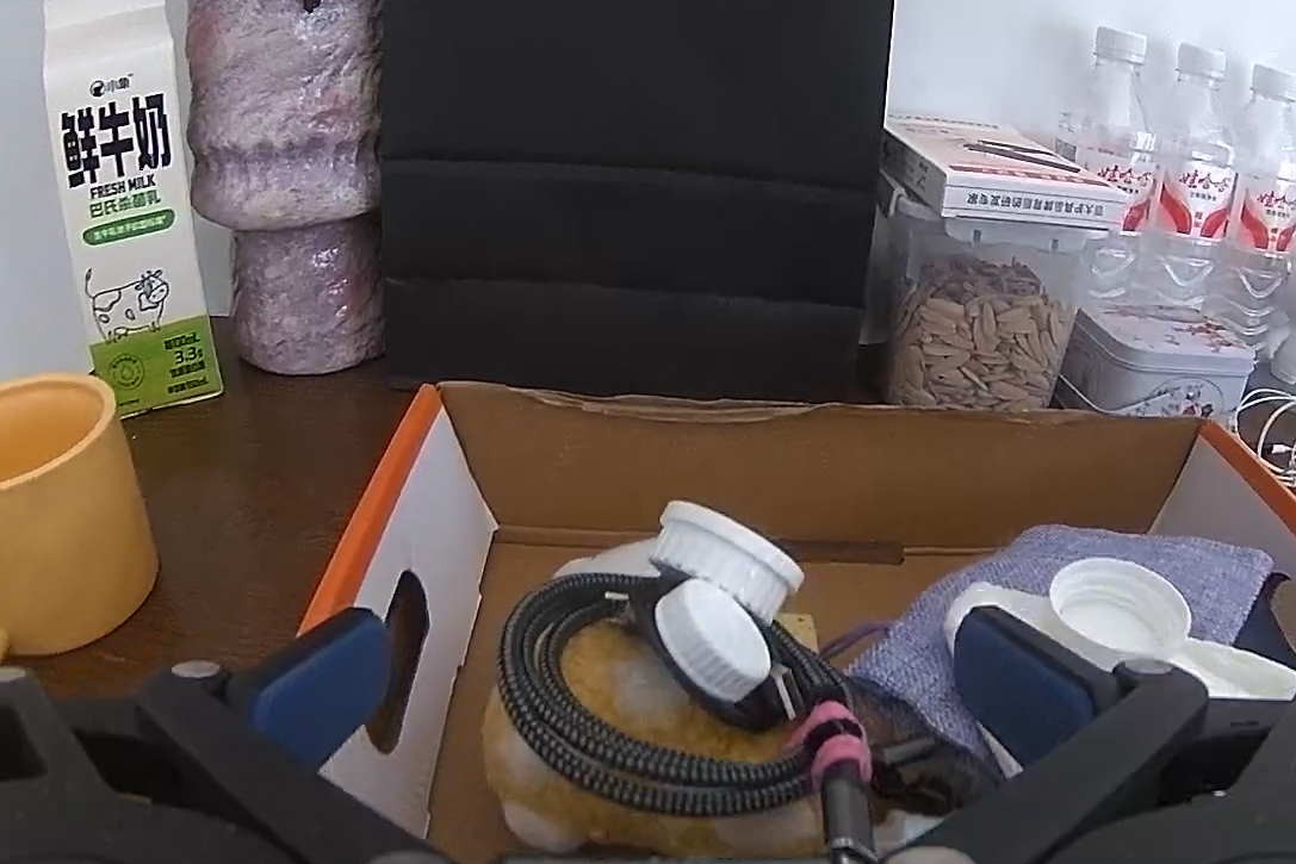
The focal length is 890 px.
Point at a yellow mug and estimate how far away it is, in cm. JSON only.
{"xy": [24, 484], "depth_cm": 24.1}
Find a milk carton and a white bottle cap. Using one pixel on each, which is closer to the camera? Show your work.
Milk carton: pixel (111, 43), depth ≈ 35.9 cm
White bottle cap: pixel (700, 544), depth ≈ 21.5 cm
Comparison: 21.5 < 35.9
Answer: white bottle cap
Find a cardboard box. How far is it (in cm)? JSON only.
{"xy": [495, 484], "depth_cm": 34.6}
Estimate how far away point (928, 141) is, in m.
0.435
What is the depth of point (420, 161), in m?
0.433
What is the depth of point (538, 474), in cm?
34.3
